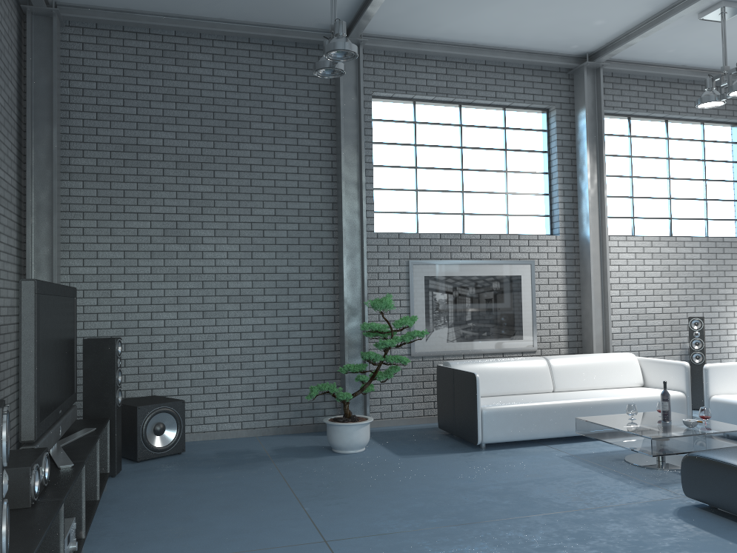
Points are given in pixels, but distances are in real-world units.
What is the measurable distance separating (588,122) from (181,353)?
504 centimetres

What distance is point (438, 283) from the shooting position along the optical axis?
6.99m

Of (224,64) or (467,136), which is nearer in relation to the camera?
(224,64)

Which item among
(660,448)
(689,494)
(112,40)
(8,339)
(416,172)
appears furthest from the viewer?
(416,172)

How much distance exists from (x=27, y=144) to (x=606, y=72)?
20.5ft

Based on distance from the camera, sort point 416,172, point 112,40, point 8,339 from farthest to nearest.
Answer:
point 416,172 → point 112,40 → point 8,339

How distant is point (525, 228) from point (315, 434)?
3.34 metres

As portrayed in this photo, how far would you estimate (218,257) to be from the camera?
6.36m

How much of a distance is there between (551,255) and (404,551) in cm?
477

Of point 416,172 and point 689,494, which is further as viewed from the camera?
point 416,172

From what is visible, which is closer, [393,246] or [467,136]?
[393,246]

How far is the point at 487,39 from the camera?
6.86 meters

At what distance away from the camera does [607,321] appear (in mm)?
7272

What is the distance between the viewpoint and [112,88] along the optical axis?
615 centimetres

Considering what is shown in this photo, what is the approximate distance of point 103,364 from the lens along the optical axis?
16.2 ft

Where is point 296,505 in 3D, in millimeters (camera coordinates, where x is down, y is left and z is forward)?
(1452, 454, 4148)

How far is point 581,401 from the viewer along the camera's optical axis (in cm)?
587

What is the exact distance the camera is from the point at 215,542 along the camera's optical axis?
139 inches

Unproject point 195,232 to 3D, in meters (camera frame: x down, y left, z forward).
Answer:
(-0.43, 1.67, 6.31)

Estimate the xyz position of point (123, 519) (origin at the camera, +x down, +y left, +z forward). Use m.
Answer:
(1.46, 1.48, 3.95)

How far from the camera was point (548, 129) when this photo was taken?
7661 millimetres

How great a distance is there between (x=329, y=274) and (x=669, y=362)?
3441 millimetres

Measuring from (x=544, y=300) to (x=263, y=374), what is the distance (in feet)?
10.5
